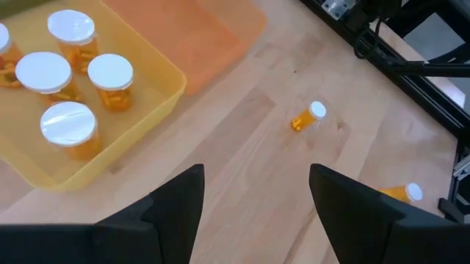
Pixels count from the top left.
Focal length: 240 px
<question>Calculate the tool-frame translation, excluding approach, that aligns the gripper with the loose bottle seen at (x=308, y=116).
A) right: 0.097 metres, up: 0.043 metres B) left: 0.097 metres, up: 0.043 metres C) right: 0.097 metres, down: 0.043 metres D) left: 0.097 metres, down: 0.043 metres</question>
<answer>C)</answer>
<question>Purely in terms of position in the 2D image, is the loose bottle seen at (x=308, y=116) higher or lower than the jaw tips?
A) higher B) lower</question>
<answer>A)</answer>
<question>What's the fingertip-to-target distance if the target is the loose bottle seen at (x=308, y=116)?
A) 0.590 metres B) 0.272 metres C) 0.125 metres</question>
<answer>B)</answer>
